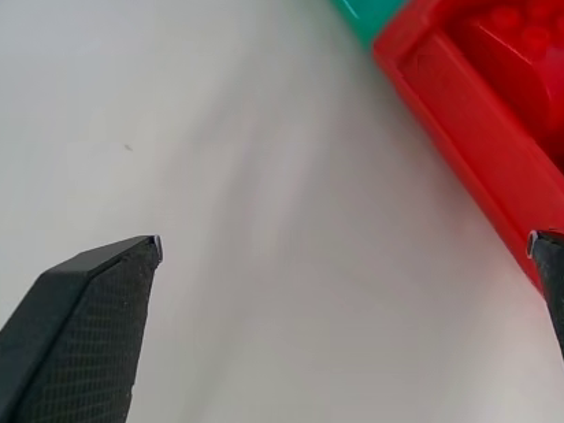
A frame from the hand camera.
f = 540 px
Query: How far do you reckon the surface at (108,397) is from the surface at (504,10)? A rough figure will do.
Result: About 7 inches.
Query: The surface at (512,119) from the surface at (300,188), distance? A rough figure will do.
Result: Roughly 3 inches.
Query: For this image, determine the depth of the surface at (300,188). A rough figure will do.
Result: About 9 inches.
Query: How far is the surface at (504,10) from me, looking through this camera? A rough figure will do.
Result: It's about 8 inches away.
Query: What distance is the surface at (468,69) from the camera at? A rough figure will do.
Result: 8 inches or so.
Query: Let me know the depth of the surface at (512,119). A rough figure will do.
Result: Around 7 inches.
